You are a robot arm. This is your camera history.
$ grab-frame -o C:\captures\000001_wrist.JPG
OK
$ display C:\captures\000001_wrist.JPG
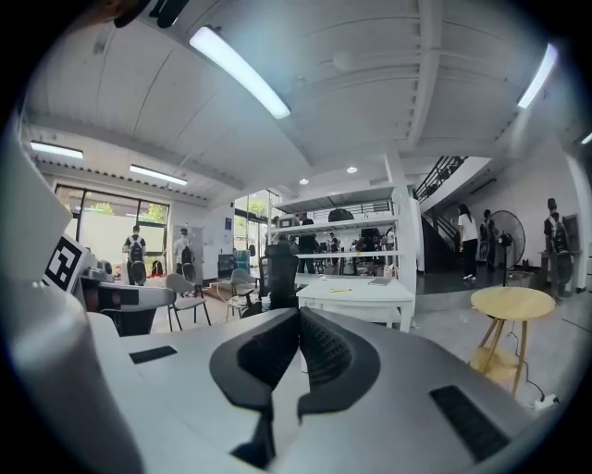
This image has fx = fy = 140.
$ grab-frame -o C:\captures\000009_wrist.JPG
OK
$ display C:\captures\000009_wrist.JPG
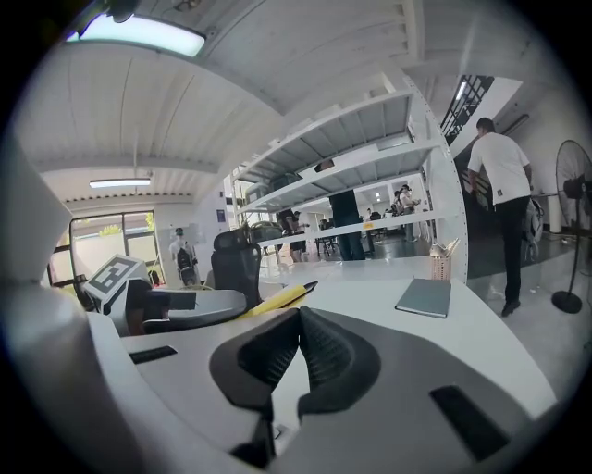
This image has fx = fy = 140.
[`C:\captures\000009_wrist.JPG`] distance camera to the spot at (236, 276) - 105 cm
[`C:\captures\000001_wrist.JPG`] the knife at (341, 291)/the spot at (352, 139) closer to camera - the knife at (341, 291)
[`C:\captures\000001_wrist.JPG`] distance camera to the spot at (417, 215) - 330 cm
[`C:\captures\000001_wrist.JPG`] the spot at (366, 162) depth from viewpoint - 239 cm
